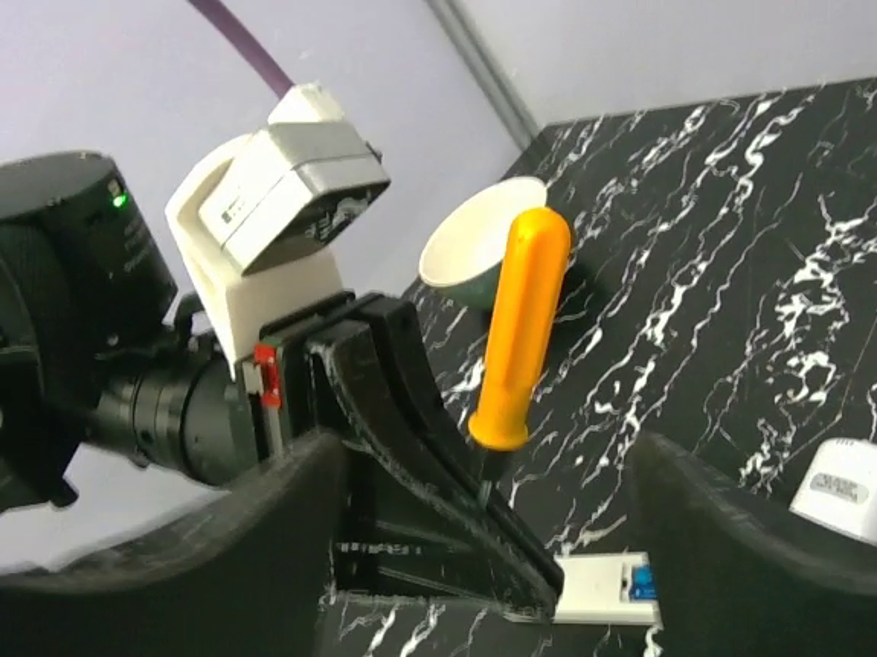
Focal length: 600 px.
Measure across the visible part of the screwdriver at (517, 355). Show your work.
Physical size: about 1.7 cm
Edge pixels: (487, 349), (544, 362)
Apparent size = sqrt((544 - 487)^2 + (362 - 349)^2) = 58 px
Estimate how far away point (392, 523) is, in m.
0.206
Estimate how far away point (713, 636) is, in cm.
9.7
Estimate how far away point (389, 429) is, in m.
0.191
